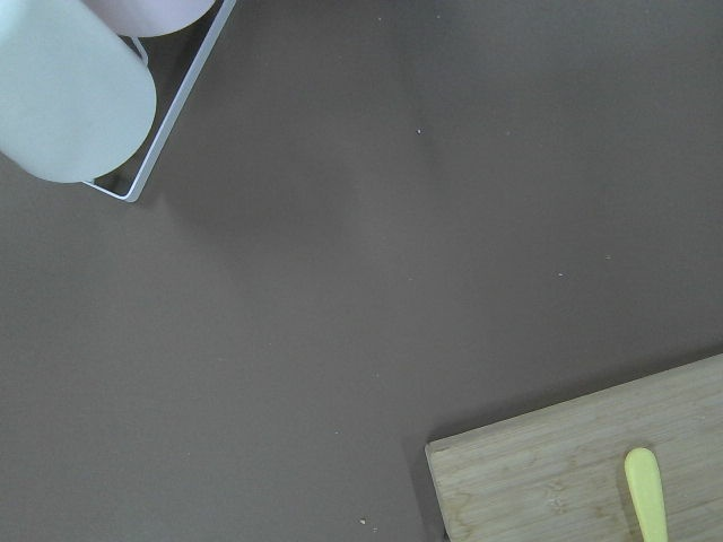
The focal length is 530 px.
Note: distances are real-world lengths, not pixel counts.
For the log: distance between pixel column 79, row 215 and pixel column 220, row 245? Approximately 8.8 centimeters.
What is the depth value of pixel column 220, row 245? Approximately 33.4 centimeters.
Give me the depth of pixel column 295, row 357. Approximately 33.8 centimeters.
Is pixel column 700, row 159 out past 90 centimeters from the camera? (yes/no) No.
